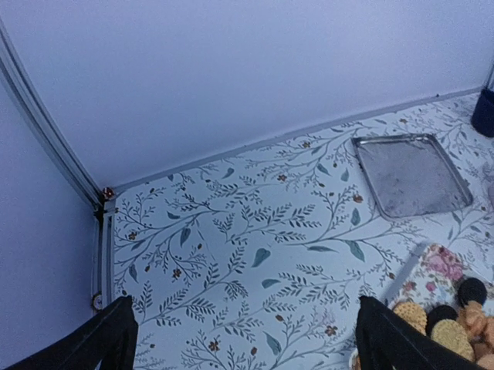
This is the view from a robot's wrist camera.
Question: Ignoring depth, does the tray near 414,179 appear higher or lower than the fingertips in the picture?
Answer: In the picture, the tray near 414,179 appears higher than the fingertips.

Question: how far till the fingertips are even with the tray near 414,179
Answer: Still 11.3 in.

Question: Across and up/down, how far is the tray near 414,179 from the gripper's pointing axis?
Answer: You'd move 11.2 in to the right and 2.9 in down.

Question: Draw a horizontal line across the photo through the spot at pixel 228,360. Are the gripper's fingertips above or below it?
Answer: In the photo, the gripper's fingertips are above the spot at pixel 228,360.

